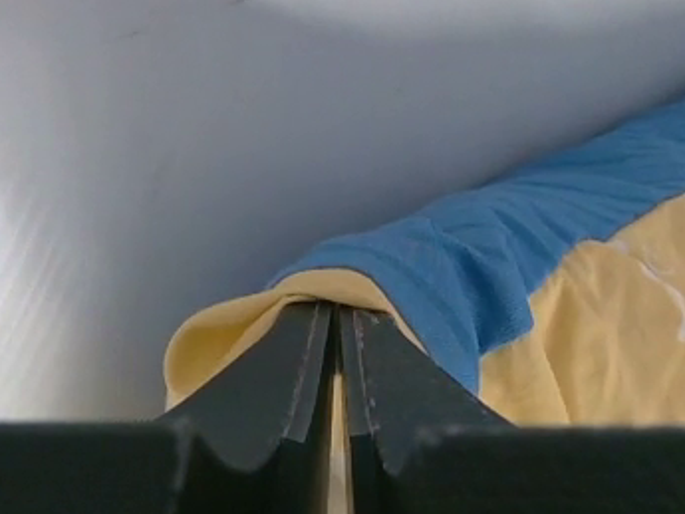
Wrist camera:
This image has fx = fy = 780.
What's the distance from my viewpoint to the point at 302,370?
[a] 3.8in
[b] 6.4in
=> [a]
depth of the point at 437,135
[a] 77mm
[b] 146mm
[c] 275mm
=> [c]
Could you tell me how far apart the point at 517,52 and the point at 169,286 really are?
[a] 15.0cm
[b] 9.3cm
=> [a]
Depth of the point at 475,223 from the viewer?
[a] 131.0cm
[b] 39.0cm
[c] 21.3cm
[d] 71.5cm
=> [c]
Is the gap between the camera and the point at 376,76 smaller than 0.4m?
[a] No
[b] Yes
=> [b]
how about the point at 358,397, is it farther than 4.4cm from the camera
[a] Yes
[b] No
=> [a]
